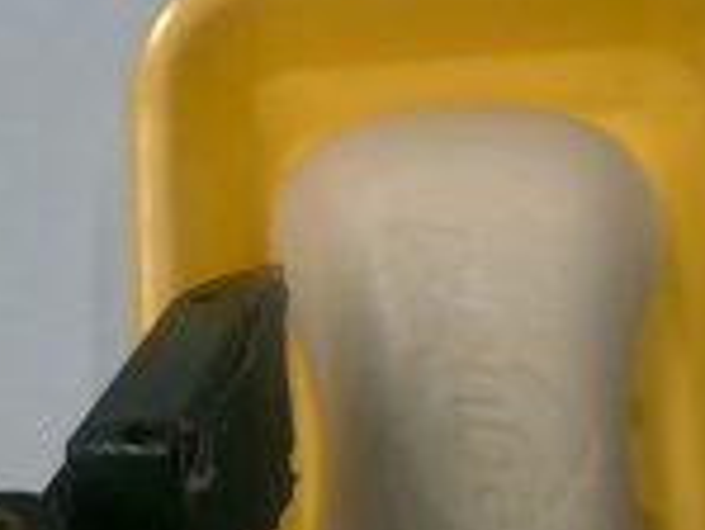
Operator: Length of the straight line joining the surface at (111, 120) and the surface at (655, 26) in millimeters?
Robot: 90mm.
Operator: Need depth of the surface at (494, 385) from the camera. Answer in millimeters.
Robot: 117mm.
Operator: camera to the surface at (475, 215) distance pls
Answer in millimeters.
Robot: 123mm.
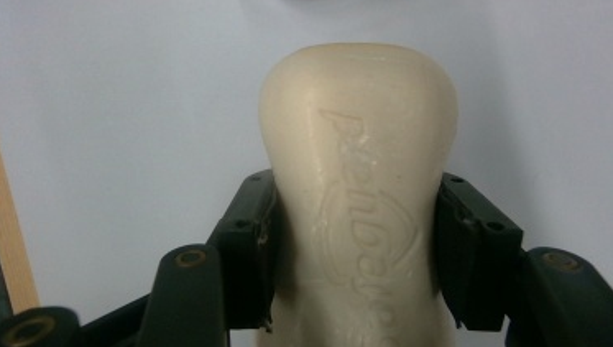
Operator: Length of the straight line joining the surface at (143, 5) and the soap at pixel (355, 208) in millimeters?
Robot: 185mm.
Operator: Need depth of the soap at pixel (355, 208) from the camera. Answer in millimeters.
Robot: 68mm.
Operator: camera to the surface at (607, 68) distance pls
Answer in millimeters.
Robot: 184mm.
